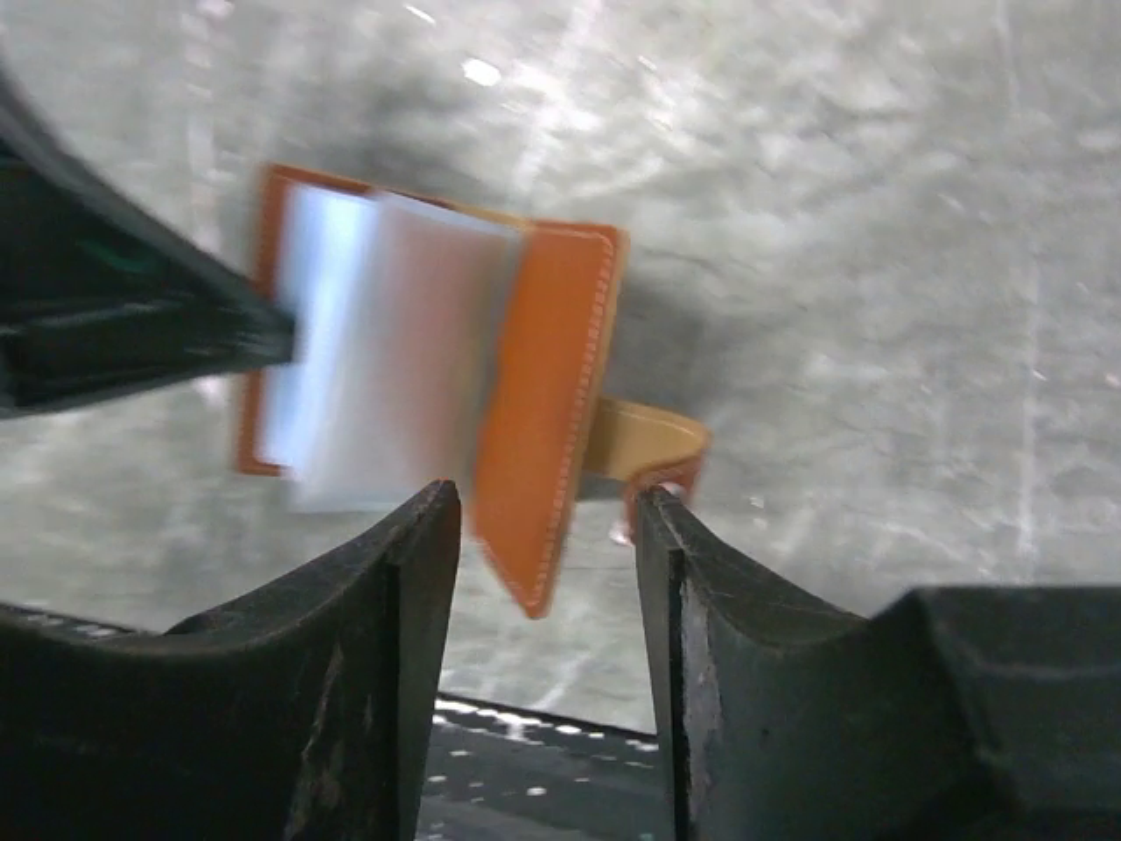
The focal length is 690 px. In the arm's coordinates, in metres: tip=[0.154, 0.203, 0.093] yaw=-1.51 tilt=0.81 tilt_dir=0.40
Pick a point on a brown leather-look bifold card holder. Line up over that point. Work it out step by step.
Brown leather-look bifold card holder: pixel (550, 430)
Going straight down, the gripper lands at: (619, 454)
Offset right in the image ≈ -0.016 m
Offset up in the image ≈ 0.008 m
Image right, in the arm's axes = (cos(yaw), sin(yaw)) = (cos(-1.51), sin(-1.51)) = (0.061, -0.998)
Image up, in the arm's axes = (-sin(yaw), cos(yaw)) = (0.998, 0.061)
Move = offset right × image right + offset up × image up = -0.016 × (0.061, -0.998) + 0.008 × (0.998, 0.061) = (0.007, 0.016) m
Goal = tip + move = (0.154, 0.203) + (0.007, 0.016) = (0.161, 0.219) m
Distance to move = √(0.007² + 0.016²) = 0.017 m
Already lined up (within 0.02 m)? 0.017 < 0.02, so yes
